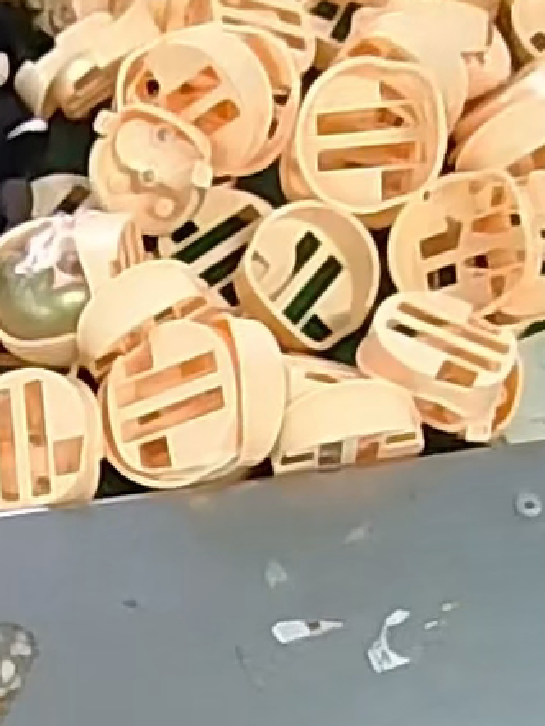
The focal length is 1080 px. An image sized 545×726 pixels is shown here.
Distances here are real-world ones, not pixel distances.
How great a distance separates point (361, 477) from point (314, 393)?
4.0 cm

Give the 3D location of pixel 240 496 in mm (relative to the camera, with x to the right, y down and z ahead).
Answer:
(-12, 50, 397)

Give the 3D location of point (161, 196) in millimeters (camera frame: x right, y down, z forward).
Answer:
(-46, -66, 449)

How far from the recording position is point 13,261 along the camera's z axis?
1.347ft

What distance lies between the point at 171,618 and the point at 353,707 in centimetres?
6.8

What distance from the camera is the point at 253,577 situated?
376 mm

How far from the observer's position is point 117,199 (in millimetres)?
452

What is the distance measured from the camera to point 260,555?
0.381m

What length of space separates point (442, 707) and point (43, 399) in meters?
0.177

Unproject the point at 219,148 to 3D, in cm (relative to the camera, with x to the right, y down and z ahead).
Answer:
(-2.2, -8.4, 44.7)

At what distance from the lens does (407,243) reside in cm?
46.0

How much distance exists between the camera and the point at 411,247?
46.2 centimetres

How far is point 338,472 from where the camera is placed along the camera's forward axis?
405mm

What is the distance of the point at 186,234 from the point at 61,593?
0.164 metres

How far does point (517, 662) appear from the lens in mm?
372

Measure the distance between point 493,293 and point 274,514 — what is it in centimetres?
13.0

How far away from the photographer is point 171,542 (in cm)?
37.8
